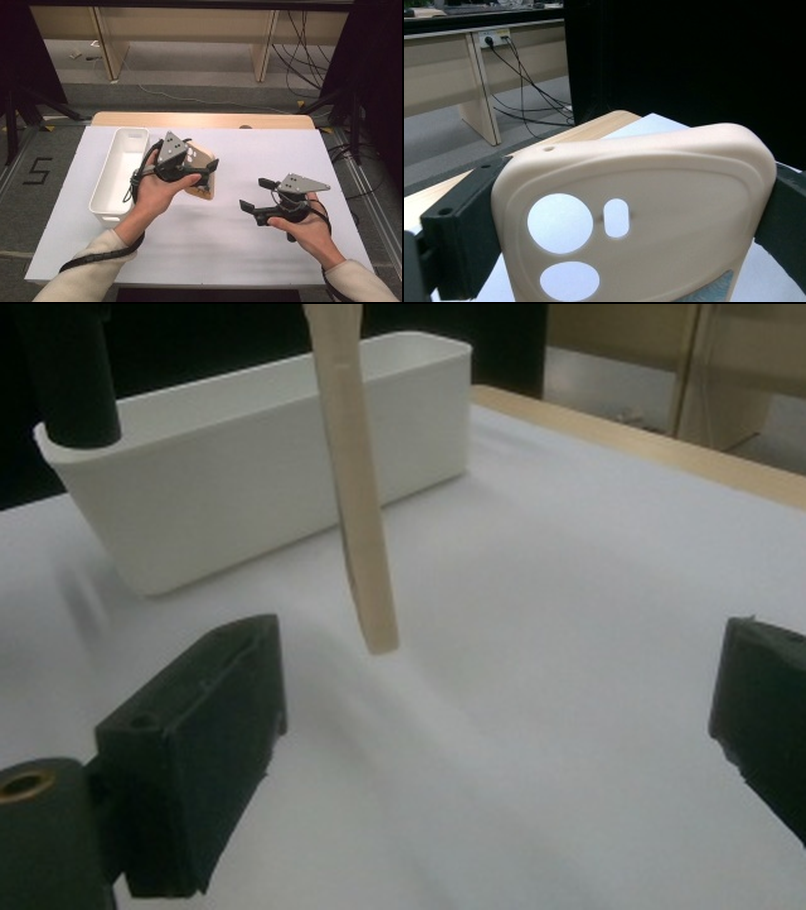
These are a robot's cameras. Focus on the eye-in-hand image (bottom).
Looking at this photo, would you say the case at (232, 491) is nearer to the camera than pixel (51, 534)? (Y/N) Y
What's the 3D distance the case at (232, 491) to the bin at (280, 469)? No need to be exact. My estimate is 32 mm.
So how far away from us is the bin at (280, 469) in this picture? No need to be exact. About 350 mm.
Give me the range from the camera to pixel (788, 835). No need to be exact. Somewhere near 186 mm.
